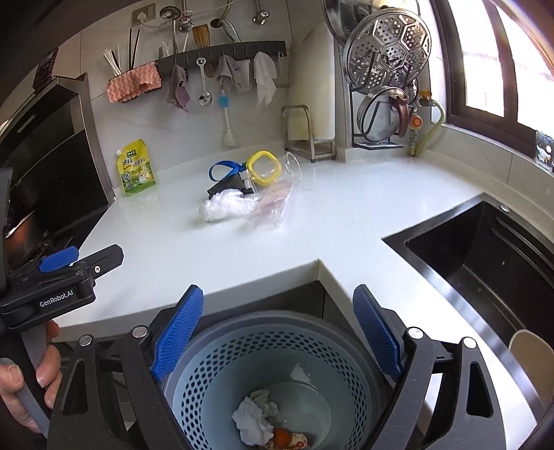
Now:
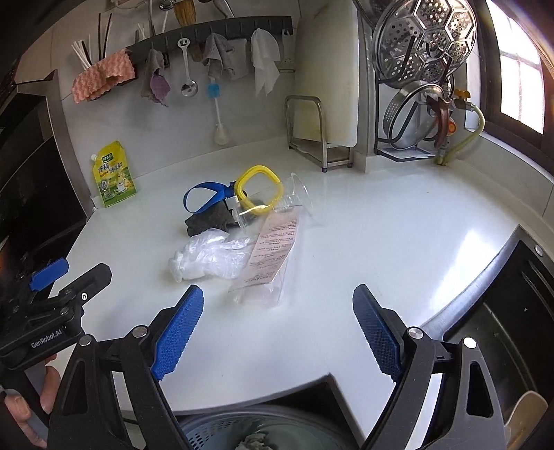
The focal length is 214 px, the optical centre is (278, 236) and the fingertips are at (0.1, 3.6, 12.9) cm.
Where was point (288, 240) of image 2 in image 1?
[286, 193]
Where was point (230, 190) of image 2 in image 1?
[242, 167]
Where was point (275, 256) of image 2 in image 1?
[276, 200]
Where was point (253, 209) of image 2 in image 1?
[260, 179]
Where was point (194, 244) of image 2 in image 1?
[219, 195]
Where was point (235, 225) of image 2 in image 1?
[246, 190]
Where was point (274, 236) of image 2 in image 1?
[275, 193]
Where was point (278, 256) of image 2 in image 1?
[279, 199]
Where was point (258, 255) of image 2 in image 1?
[264, 203]
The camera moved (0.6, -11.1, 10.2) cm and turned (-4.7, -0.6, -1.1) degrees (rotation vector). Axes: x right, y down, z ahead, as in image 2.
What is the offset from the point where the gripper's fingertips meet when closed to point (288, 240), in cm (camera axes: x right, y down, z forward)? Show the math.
Same point in image 1: (286, 193)
Lens distortion: small
With the camera's turn undone = (286, 193) rotated by (4.7, 0.6, 1.1) degrees = (289, 175)
Shift in y = 175 − 240 = -65 px
Pixels from centre = 175 − 236 = -61 px
Depth = (focal length × move down − pixels from centre × move ahead) / shift = (214 × (-11.1) − (-61) × 10.2) / (-65) = (-2375.4 − (-622.2)) / (-65) = -1753.2 / (-65) = 27.0 cm
Right of the camera ≈ 1.4 cm
Down from the camera ≈ 0.6 cm
Offset = (right, down, depth) − fingertips = (1.4, 0.6, 27.0) − (0.1, 3.6, 12.9) = (1.3, -3.0, 14.1) cm
If I closed now, would that point be between the fingertips? no
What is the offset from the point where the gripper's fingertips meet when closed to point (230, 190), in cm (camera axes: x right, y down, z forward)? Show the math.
Same point in image 1: (242, 167)
Lens distortion: too large to triangulate
Estimated depth ≈ 30.8 cm
Right of the camera ≈ -7.2 cm
Down from the camera ≈ -6.8 cm
Offset = (right, down, depth) − fingertips = (-7.2, -6.8, 30.8) − (0.1, 3.6, 12.9) = (-7.3, -10.4, 17.9) cm
If I closed now, would that point be between the fingertips? no
